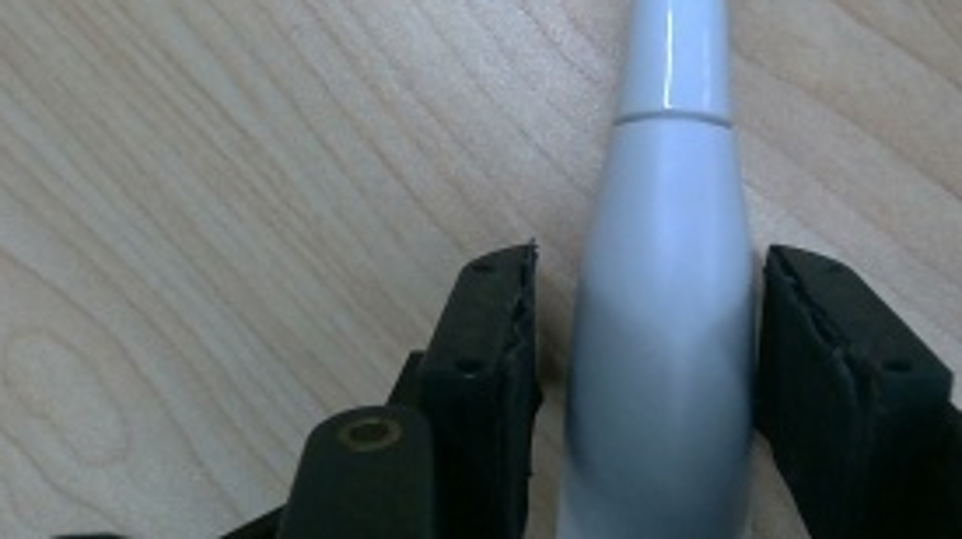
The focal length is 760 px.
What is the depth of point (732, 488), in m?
0.082
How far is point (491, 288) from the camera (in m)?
0.082
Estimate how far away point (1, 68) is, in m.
0.117
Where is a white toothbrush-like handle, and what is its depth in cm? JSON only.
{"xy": [676, 103], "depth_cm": 8.3}
